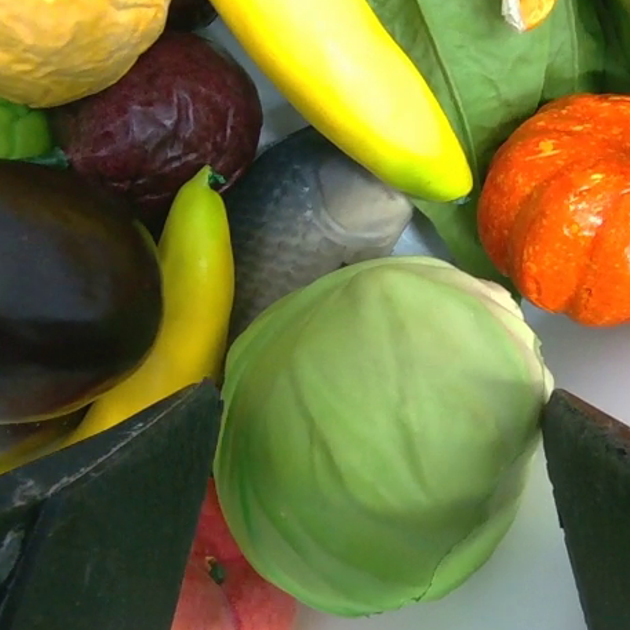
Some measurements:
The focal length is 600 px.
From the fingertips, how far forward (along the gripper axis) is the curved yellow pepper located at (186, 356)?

2.3 centimeters

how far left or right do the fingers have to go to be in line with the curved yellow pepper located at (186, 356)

Left by 5.6 centimeters

